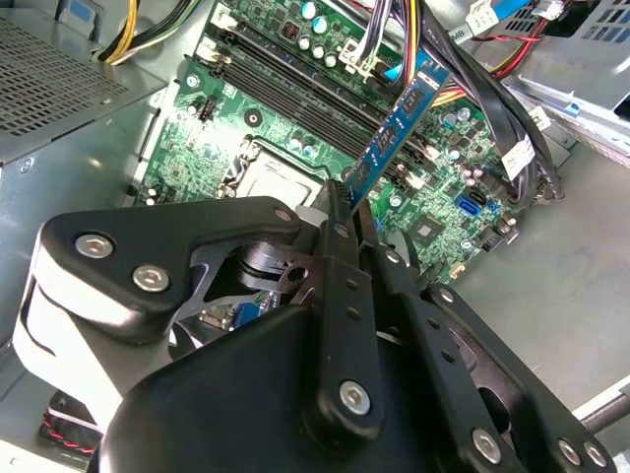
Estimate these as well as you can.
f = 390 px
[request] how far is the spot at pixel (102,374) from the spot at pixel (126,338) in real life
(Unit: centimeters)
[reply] About 0.7 cm.
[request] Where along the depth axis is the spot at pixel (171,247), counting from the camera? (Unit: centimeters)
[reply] About 8.3 cm.
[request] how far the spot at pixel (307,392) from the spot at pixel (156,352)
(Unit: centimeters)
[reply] About 3.0 cm.
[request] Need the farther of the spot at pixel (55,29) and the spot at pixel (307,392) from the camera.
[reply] The spot at pixel (55,29).
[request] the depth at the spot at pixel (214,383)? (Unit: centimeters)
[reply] About 6.3 cm.
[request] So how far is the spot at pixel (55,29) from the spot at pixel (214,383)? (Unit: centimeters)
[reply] About 26.0 cm.
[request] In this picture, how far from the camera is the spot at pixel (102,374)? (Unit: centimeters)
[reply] About 6.6 cm.
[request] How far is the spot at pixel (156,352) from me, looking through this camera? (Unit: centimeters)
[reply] About 7.3 cm.
